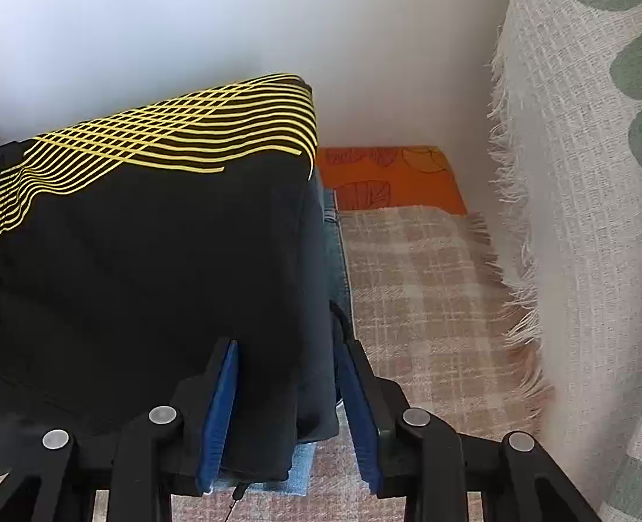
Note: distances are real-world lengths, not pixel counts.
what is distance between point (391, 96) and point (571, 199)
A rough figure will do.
Around 19 cm.
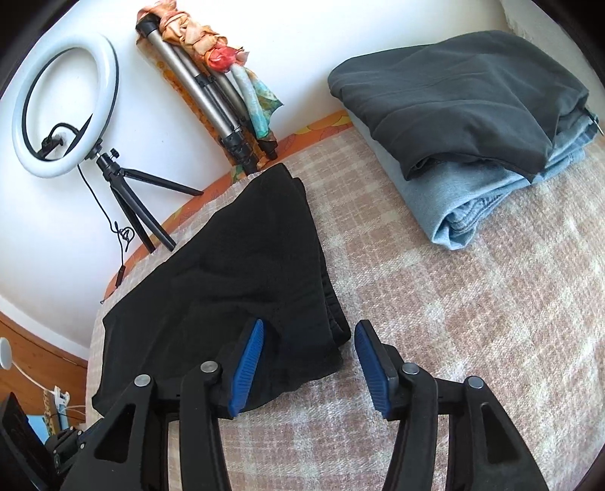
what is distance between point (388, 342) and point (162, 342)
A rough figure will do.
Around 23 cm.
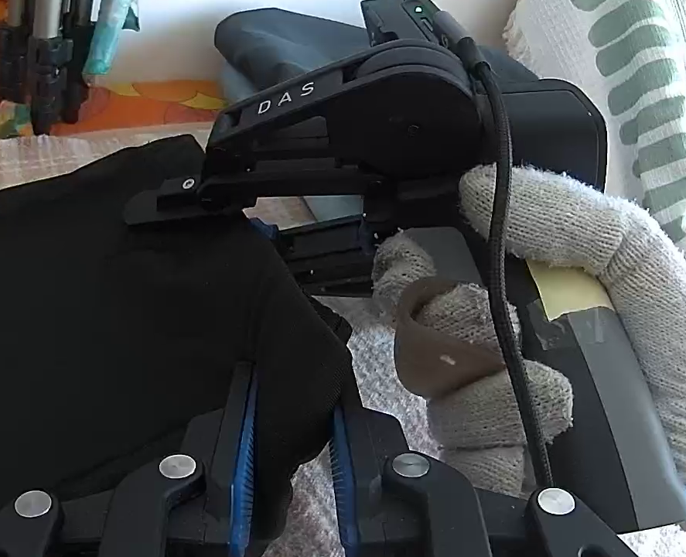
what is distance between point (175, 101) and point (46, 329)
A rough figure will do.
Around 27 cm.
